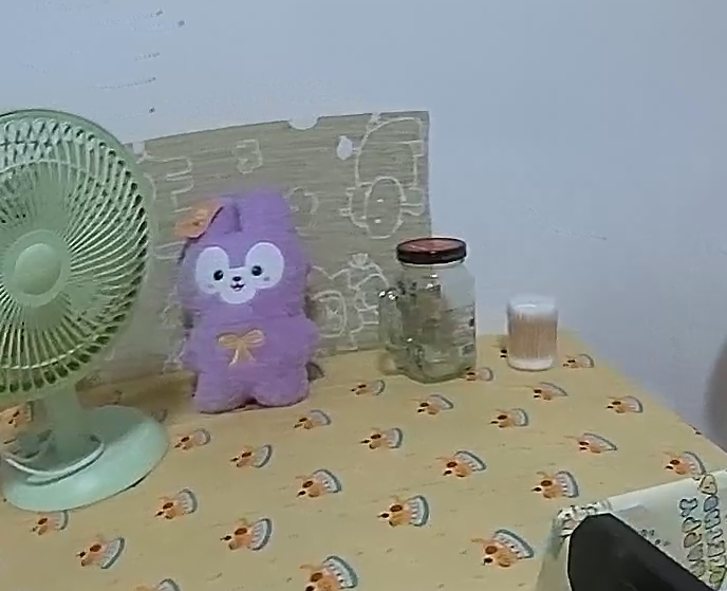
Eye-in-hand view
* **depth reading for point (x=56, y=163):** 428 mm.
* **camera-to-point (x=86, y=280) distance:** 456 mm.
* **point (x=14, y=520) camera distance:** 485 mm.
